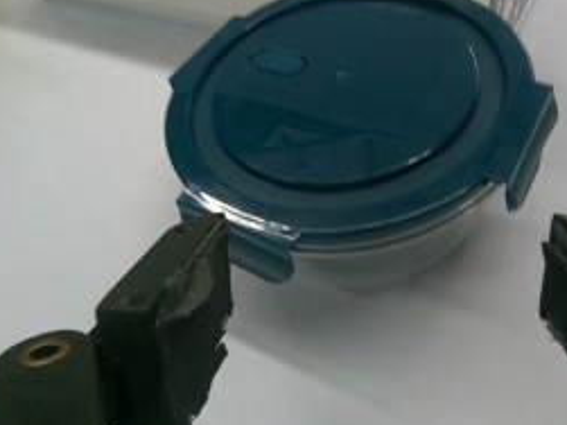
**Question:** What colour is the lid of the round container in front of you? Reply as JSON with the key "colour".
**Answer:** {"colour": "blue"}

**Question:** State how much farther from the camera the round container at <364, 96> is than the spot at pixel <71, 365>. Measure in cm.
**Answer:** 12.7 cm.

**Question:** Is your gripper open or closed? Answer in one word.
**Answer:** Open

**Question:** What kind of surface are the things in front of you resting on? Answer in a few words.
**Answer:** A plain white surface

